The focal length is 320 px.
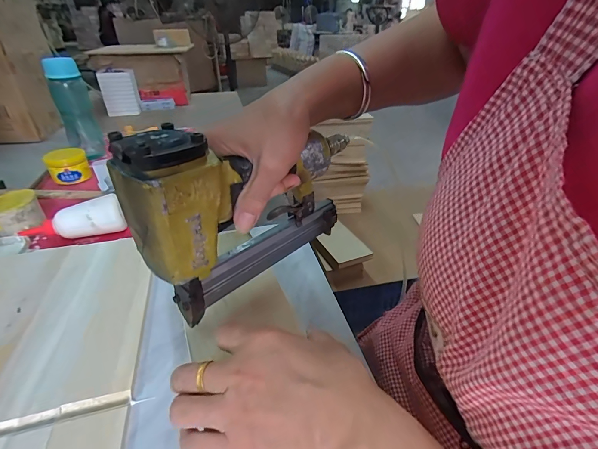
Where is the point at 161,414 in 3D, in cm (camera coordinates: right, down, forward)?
(-12.3, 17.0, 29.5)

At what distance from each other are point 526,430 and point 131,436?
292 millimetres

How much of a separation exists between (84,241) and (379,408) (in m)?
0.57

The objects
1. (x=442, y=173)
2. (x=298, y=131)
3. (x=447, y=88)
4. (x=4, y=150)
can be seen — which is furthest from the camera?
(x=4, y=150)

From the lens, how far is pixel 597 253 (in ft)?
0.34

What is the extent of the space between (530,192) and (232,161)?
0.644 feet

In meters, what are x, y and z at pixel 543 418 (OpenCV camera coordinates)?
(0.101, 0.080, 0.133)

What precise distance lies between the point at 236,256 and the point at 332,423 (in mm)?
164

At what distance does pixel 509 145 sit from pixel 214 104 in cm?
150.8

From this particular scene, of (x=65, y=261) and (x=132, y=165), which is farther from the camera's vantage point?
(x=65, y=261)

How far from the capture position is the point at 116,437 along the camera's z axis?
27.6 centimetres

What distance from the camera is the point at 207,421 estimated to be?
20.8 centimetres

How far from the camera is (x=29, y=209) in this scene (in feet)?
1.84

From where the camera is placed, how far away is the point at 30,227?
0.56 meters

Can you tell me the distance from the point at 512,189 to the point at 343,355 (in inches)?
5.66

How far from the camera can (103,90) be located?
3.911ft

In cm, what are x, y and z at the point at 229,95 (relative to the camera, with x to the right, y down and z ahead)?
(-33.1, -61.5, 153.8)

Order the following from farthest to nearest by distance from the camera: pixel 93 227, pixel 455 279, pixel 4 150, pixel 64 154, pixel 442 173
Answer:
pixel 4 150 > pixel 64 154 > pixel 93 227 > pixel 442 173 > pixel 455 279

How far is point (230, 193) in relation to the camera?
0.26 meters

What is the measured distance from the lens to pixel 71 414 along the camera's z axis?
0.957 feet

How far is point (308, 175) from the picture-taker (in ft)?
1.04

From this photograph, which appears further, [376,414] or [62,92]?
[62,92]

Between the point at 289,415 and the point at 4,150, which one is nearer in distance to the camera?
the point at 289,415
